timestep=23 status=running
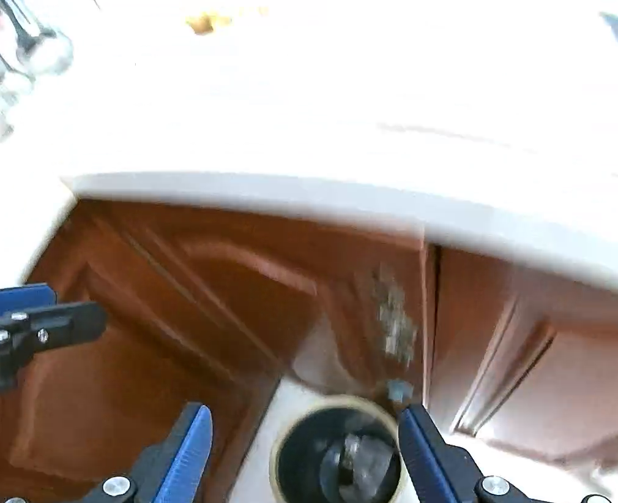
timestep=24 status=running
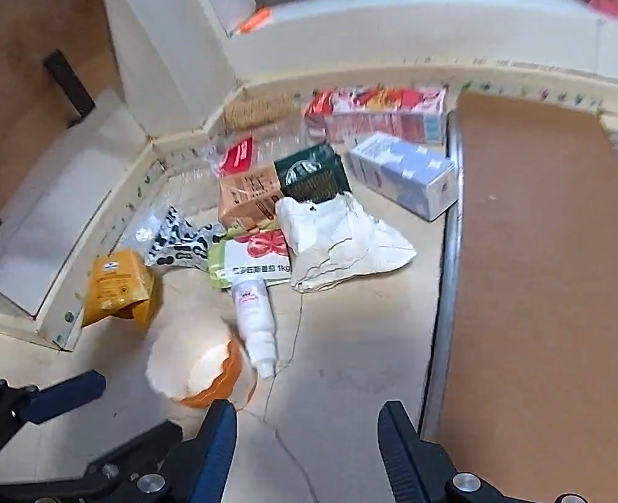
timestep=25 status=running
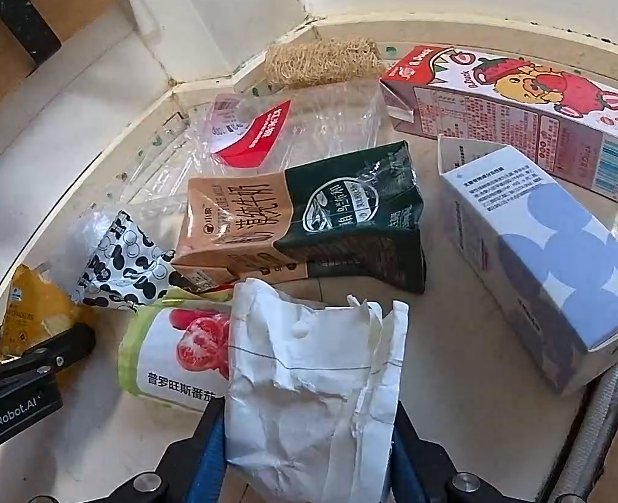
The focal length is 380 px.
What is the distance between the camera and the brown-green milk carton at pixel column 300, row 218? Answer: About 14.9cm
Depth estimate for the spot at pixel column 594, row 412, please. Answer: About 9.1cm
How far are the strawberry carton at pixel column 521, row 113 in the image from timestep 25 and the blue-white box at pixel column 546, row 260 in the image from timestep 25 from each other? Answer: About 8.7cm
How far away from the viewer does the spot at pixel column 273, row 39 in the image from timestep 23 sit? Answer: About 29.8cm
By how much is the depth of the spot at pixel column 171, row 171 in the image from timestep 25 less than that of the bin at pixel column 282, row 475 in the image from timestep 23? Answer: 33.7cm
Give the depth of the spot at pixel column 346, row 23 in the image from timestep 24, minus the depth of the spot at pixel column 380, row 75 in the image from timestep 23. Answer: 16.2cm
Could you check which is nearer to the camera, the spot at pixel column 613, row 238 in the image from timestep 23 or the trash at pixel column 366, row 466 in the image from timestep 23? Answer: The spot at pixel column 613, row 238 in the image from timestep 23
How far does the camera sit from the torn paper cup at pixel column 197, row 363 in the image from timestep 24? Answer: About 23.4cm
